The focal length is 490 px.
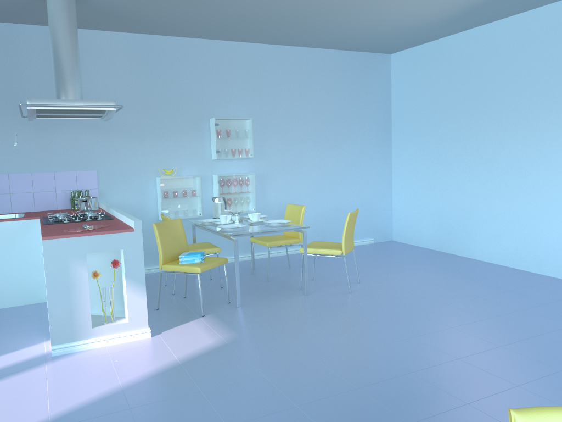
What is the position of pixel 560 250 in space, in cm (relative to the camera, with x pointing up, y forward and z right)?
(-36, 442, 254)

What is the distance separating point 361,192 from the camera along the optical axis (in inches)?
253

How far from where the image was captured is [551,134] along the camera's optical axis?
4.41 meters

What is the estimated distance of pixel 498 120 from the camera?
495 centimetres

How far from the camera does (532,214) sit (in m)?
4.66

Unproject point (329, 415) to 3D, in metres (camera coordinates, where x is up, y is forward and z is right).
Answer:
(-0.94, 2.24, 0.22)

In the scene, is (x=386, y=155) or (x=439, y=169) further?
(x=386, y=155)

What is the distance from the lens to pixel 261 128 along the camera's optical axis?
5.70 meters

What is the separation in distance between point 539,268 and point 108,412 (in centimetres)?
404

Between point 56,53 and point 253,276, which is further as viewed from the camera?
point 253,276

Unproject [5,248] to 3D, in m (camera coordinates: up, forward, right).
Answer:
(-0.32, 4.09, -2.31)

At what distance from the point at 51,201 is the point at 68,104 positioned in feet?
5.24

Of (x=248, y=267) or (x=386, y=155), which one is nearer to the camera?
(x=248, y=267)

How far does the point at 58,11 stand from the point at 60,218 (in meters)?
1.57

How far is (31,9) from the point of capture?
4.10 metres

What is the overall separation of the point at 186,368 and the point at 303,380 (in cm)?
69

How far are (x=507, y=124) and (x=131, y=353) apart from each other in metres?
4.06

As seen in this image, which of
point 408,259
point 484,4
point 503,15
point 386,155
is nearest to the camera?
point 484,4

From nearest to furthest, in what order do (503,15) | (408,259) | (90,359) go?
(90,359)
(503,15)
(408,259)

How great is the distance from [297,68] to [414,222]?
2432mm

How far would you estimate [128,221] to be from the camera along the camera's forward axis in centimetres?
342

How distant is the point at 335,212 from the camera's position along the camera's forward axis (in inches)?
246

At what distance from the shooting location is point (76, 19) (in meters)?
3.78
